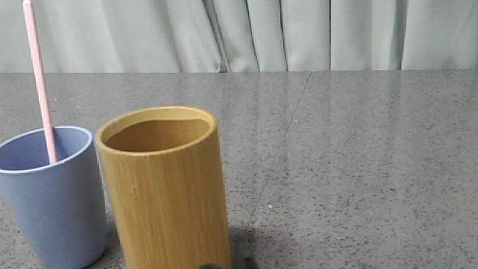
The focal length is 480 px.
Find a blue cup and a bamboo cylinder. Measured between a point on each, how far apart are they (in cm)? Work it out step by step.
Blue cup: pixel (55, 201), depth: about 35.6 cm
Bamboo cylinder: pixel (182, 174), depth: about 30.6 cm
Offset in the image plane: about 10.0 cm
Depth offset = 35.6 - 30.6 = 5.0 cm
Straight-line distance = sqrt(offset in the image plane^2 + depth offset^2) = sqrt(10.0^2 + 5.0^2) = 11.2 cm
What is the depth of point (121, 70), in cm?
90.1
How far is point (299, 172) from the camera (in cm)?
50.7
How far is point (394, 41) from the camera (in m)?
0.741
